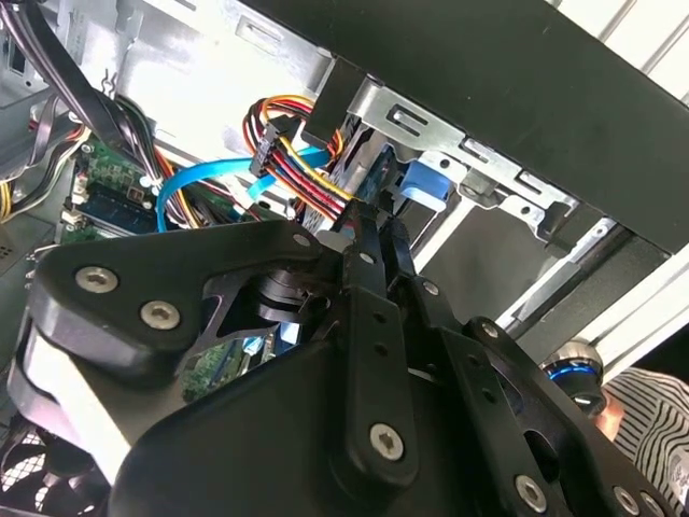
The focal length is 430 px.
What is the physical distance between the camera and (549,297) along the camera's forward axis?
16.3 centimetres

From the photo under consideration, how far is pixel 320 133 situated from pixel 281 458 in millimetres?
93

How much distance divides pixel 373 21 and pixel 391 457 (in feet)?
0.321

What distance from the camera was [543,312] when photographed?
16.3 cm

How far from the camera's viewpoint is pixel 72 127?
25.5cm

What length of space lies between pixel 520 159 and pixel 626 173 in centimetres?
3.3

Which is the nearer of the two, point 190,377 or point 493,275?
point 493,275

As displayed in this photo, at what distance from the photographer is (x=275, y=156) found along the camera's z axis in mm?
153

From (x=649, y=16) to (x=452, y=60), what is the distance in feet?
0.798

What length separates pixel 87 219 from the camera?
295mm

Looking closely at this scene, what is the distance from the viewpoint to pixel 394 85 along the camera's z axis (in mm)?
114

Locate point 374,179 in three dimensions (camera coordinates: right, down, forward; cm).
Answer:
(1.2, -2.9, 16.0)

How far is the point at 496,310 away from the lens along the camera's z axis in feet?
0.594

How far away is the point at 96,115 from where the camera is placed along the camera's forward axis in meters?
0.175

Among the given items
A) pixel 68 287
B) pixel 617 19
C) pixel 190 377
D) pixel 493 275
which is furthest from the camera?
pixel 190 377

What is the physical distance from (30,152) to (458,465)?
0.844ft

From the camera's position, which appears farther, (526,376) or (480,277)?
(480,277)

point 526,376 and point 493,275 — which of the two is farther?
point 493,275

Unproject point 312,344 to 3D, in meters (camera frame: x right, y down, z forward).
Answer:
(-0.006, 0.018, 0.087)

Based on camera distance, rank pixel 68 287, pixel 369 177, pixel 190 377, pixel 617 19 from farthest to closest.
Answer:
pixel 190 377 > pixel 617 19 > pixel 369 177 > pixel 68 287

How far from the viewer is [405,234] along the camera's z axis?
0.506 ft

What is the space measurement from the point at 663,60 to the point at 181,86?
317 millimetres

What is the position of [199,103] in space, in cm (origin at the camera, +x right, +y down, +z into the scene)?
(-9.7, -10.4, 29.0)
